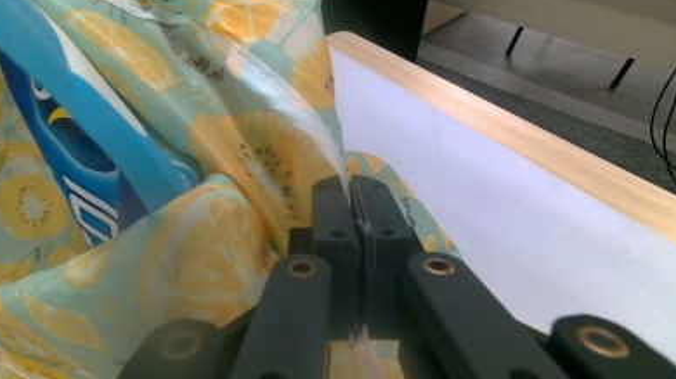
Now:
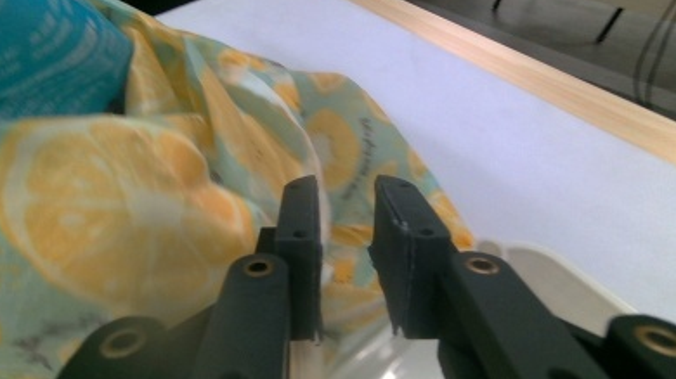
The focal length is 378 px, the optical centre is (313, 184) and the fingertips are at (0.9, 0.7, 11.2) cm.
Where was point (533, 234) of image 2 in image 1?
[549, 310]
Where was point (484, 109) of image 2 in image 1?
[500, 184]
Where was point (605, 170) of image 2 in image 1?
[616, 250]
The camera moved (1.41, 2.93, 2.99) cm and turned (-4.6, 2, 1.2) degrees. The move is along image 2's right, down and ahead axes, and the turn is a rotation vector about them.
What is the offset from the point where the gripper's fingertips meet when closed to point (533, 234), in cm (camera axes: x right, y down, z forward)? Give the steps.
Match in image 1: (549, 310)
Lens distortion: small
With the camera's turn undone = (549, 310) rotated by (4.6, -2, -1.2) degrees = (528, 270)
Shift in y = 270 - 234 = 36 px
Pixels from centre = 270 - 184 = 86 px
Depth = (focal length * move down - pixels from centre * move ahead) / shift = (378 * 2.93 - 86 * 2.99) / 36 = (1107.54 - 257.14) / 36 = 850.4 / 36 = 23.6 cm
Right of the camera = (x - centre x) * depth / focal length = (533 - 313) * 23.6 / 378 = 13.7 cm
Down from the camera = (y - centre y) * depth / focal length = (234 - 184) * 23.6 / 378 = 3.1 cm
From the fingertips = (right, down, depth) - fingertips = (13.7, 3.1, 23.6) - (0.9, 0.7, 11.2) = (12.8, 2.4, 12.4) cm
Between the fingers? no
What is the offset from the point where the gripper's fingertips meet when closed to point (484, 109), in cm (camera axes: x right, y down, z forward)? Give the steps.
Match in image 1: (500, 184)
Lens distortion: small
With the camera's turn undone = (500, 184) rotated by (4.6, -2, -1.2) degrees = (484, 150)
Shift in y = 150 - 109 = 41 px
Pixels from centre = 150 - 184 = -34 px
Depth = (focal length * move down - pixels from centre * move ahead) / shift = (378 * 2.93 - (-34) * 2.99) / 41 = (1107.54 - (-101.66)) / 41 = 1209.2 / 41 = 29.5 cm
Right of the camera ≈ 13.5 cm
Down from the camera ≈ -5.9 cm
From the fingertips = (right, down, depth) - fingertips = (13.5, -5.9, 29.5) - (0.9, 0.7, 11.2) = (12.6, -6.6, 18.3) cm
Between the fingers? no
